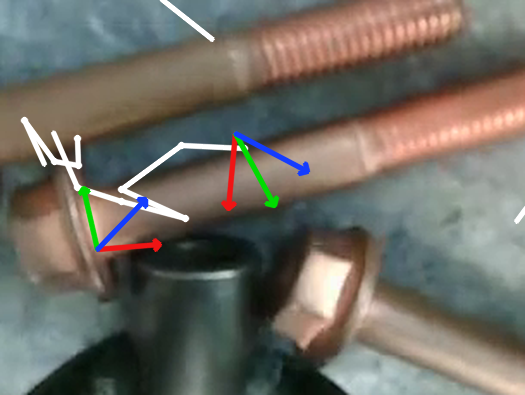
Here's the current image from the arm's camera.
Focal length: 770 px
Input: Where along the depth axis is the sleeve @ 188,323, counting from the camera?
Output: About 10.0 centimetres.
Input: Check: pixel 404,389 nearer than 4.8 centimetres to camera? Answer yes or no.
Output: No.
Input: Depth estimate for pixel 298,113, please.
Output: About 10.6 centimetres.
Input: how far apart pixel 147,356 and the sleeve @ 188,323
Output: About 0.8 centimetres.
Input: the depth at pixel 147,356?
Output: About 10.1 centimetres.
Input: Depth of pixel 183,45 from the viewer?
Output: About 9.8 centimetres.
